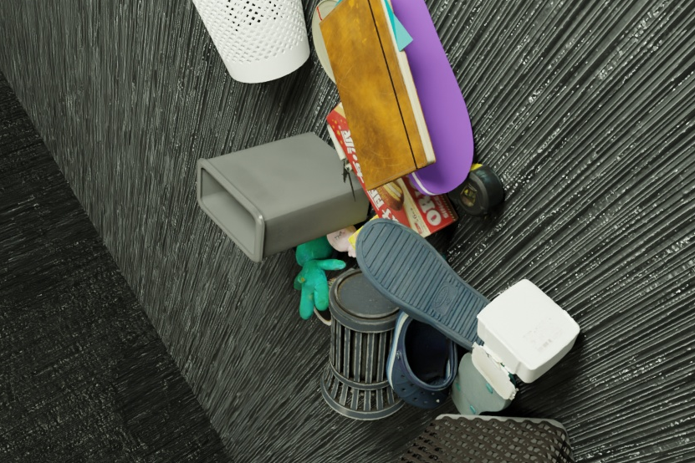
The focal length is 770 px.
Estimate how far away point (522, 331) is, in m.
0.978
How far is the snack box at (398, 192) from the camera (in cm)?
113.6
